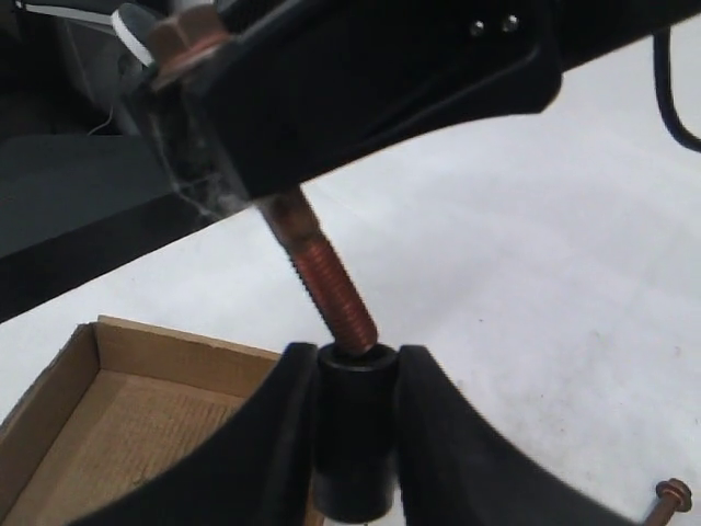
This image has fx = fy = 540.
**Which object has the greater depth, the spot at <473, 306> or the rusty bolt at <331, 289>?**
the spot at <473, 306>

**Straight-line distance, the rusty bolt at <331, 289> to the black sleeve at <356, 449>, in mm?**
about 32 mm

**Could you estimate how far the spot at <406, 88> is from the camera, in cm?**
about 9.4 cm

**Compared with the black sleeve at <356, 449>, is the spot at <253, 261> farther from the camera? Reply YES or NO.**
YES

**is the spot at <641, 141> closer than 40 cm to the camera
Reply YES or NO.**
NO

